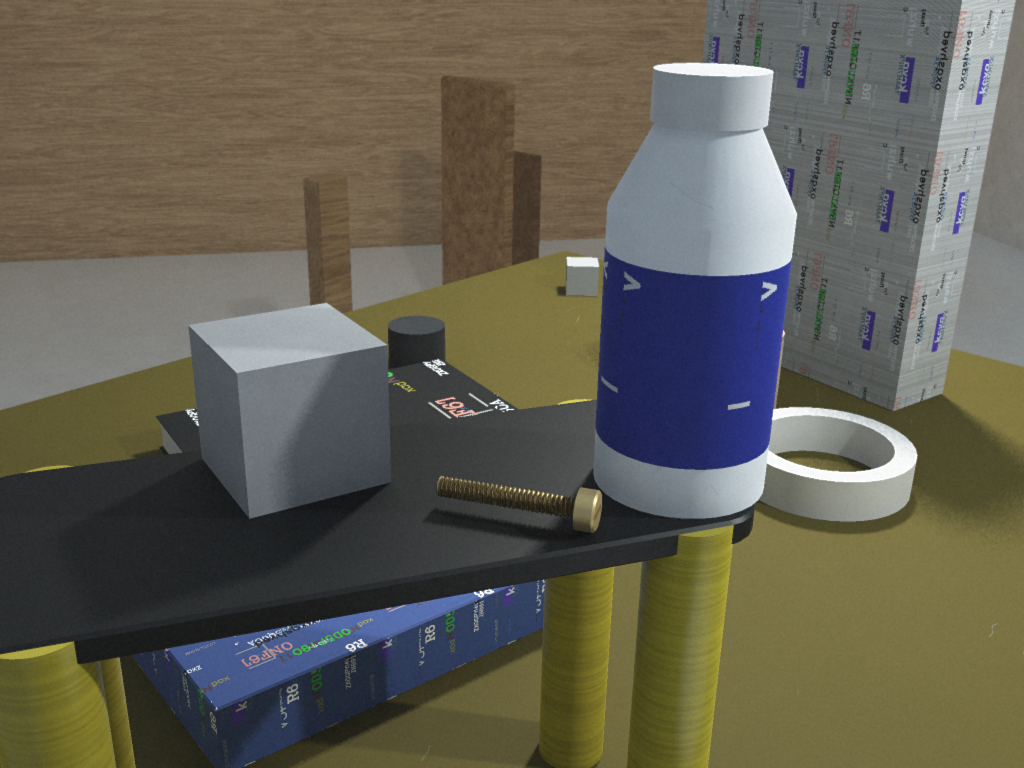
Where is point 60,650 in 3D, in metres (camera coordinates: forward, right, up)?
(0.236, -0.100, -0.059)

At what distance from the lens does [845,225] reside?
719mm

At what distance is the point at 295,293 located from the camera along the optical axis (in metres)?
3.533

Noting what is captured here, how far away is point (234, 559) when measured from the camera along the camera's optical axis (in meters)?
0.269

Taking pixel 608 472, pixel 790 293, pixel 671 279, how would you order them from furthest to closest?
pixel 790 293
pixel 608 472
pixel 671 279

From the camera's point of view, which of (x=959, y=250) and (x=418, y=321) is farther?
(x=418, y=321)

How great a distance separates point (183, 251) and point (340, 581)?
3884mm

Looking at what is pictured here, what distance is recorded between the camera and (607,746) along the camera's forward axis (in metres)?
0.414

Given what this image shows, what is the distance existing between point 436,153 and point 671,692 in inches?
150.61

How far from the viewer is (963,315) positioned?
3446 mm

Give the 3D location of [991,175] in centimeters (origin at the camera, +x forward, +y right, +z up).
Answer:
(435.2, 194.7, 84.7)

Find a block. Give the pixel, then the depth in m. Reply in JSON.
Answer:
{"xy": [582, 276], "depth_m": 0.937}

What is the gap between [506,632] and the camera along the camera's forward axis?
1.540ft

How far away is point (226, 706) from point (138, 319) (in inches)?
121.08

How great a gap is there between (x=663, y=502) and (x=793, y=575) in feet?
0.868

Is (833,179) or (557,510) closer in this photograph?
(557,510)

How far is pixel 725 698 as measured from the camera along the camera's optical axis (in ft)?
1.451

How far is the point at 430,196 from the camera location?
4.054 m
